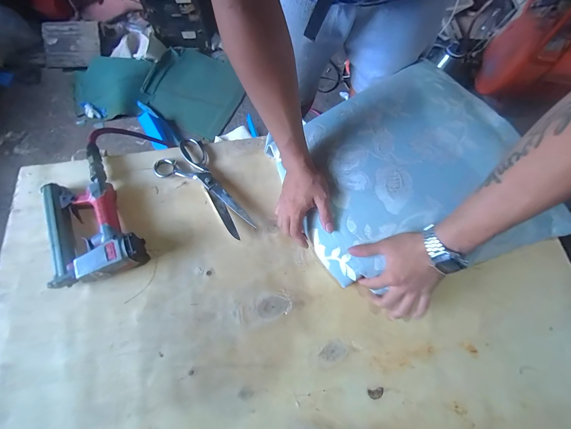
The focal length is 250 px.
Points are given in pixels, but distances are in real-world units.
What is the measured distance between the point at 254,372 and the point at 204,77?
1376 millimetres

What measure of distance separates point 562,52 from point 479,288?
117.8 cm

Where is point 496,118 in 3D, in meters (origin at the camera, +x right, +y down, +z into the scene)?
(0.399, -0.181, 0.472)

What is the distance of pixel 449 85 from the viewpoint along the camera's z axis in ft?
1.60

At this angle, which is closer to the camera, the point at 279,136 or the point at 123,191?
the point at 279,136

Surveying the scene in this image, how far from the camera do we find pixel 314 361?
1.295ft

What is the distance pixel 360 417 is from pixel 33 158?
1519 millimetres

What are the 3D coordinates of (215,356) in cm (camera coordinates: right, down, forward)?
(-11.0, 22.2, 39.2)

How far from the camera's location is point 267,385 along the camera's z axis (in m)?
0.38

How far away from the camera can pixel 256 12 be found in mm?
268

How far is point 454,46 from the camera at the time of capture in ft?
3.50

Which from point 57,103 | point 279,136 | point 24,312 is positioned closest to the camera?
point 279,136

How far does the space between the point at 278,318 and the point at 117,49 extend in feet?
5.13

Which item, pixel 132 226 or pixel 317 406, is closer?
pixel 317 406

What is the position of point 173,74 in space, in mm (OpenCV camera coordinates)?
(-567, -707, 1262)

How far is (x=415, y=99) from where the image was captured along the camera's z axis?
18.55 inches

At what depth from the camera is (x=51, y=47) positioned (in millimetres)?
1217

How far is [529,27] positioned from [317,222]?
1.29m

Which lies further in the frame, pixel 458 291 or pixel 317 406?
pixel 458 291

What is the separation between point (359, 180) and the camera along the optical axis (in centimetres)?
41.2

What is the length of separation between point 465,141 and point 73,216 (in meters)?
0.70

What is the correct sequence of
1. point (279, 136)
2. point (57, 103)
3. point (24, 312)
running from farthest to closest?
point (57, 103) → point (24, 312) → point (279, 136)

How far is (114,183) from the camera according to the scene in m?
0.48
